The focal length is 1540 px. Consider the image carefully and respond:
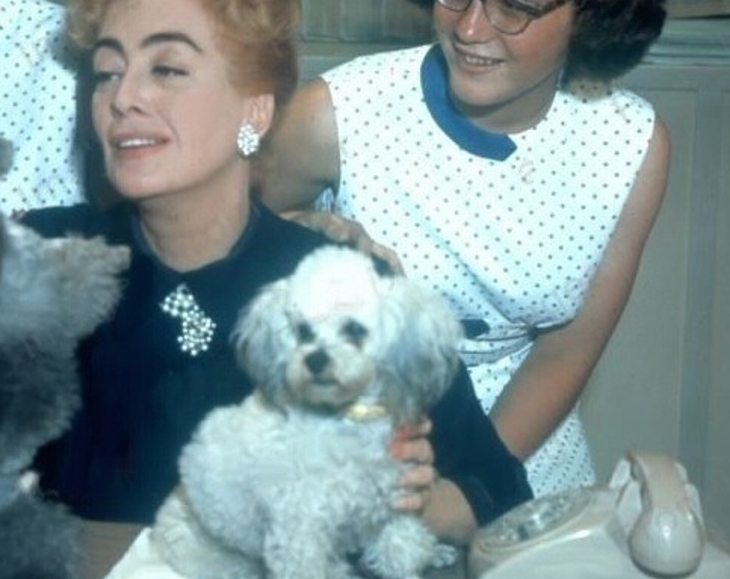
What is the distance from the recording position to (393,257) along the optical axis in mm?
1491

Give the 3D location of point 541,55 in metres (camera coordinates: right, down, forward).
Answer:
(0.19, -0.25, 1.65)

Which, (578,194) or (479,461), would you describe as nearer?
(479,461)

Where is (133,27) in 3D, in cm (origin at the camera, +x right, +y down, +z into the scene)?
(-20, -22, 130)

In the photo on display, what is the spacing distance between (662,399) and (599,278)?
37.7 inches

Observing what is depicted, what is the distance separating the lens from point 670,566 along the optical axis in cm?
132

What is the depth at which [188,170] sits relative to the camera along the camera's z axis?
4.40 ft

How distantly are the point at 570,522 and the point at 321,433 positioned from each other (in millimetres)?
265

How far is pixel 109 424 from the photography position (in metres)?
1.44

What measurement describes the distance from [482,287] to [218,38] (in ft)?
1.79

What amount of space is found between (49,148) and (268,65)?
26 cm

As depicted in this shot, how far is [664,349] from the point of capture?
8.82 ft

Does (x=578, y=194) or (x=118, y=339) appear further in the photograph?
(x=578, y=194)

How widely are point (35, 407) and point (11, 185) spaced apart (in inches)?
16.5

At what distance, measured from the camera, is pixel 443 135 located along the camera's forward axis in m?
1.72

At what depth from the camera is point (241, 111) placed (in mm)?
1360

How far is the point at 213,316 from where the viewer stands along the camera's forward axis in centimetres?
142

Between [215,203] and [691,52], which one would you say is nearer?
[215,203]

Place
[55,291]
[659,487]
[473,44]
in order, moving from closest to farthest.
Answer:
[55,291] < [659,487] < [473,44]

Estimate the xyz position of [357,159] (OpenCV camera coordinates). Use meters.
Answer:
(-0.01, -0.14, 1.71)

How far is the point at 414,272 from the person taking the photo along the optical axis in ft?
5.59

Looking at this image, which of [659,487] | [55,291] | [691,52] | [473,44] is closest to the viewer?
[55,291]

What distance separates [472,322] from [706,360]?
44.7 inches
